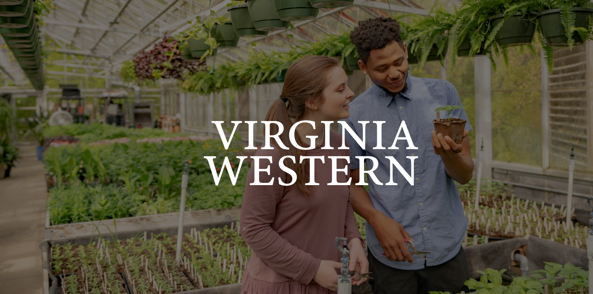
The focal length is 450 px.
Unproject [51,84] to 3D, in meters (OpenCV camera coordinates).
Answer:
(-12.95, -3.29, 24.41)

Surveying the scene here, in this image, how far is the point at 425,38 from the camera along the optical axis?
8.33ft

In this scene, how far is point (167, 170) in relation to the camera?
4501mm

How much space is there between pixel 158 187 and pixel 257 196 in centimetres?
369

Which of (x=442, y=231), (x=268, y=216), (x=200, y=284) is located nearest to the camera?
(x=268, y=216)

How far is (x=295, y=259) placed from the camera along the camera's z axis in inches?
46.2

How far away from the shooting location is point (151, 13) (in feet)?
31.8

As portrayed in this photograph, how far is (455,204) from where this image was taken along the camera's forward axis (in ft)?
5.19

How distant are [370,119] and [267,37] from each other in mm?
7254

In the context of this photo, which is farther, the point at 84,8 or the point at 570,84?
the point at 84,8

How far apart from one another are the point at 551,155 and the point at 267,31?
365 cm

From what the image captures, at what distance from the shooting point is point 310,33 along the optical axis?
711 cm

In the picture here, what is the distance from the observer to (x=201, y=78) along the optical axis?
238 inches

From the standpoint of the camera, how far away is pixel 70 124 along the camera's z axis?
12445 mm

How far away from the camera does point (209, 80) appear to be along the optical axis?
5836 millimetres

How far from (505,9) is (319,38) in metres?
1.89

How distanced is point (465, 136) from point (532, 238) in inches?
78.5

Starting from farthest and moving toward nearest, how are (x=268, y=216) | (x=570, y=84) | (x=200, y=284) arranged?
1. (x=570, y=84)
2. (x=200, y=284)
3. (x=268, y=216)

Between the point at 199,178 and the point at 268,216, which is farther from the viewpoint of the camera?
the point at 199,178

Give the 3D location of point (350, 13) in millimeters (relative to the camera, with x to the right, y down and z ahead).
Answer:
(704, -1750, 5915)

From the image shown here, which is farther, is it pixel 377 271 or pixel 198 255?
pixel 198 255

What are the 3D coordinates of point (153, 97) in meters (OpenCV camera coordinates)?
(-7.86, -2.73, 25.13)

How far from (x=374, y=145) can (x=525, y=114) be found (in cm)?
380
